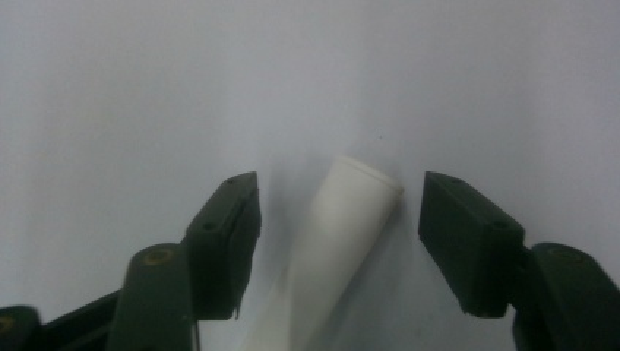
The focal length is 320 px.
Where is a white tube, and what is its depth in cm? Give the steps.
Pixel: (332, 247)
Edge pixels: (292, 249), (349, 282)
Size in the image = √((349 − 292)² + (282 − 249)²) = 66 px
True size ≈ 2.2 cm
Depth = focal length × true size / size in the image = 320 × 2.2 / 66 = 10.7 cm
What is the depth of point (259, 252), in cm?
12.4
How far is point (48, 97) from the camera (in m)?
0.14
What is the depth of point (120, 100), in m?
0.13
